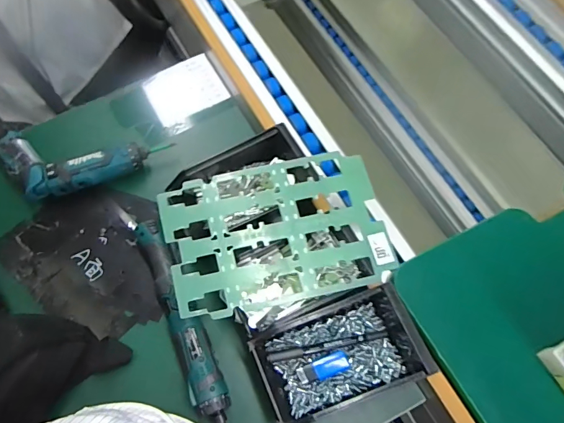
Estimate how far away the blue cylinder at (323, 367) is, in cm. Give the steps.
Edges: (299, 380), (348, 357)
Actual size ≈ 6.0 cm
Size in pixels = √((348 − 299)² + (380 − 357)²) = 54 px
Focal length ≈ 400 px
Depth = focal length × actual size ÷ size in pixels = 400 × 6.0 ÷ 54 = 44.4 cm
